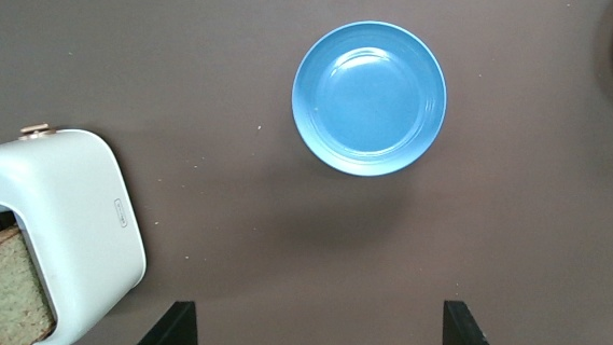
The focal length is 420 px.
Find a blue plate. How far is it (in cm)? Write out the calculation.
Location: (370, 97)
Endpoints: (292, 99), (446, 99)
Size in the image = 446 - 292 = 154 px
Real size: about 19.8 cm
Depth = focal length * real size / size in the image = 420 * 19.8 / 154 = 54.0 cm
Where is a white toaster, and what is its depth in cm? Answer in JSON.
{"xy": [77, 232], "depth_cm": 44.6}
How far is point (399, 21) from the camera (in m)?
0.544
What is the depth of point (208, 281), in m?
0.601
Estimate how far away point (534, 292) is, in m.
0.624
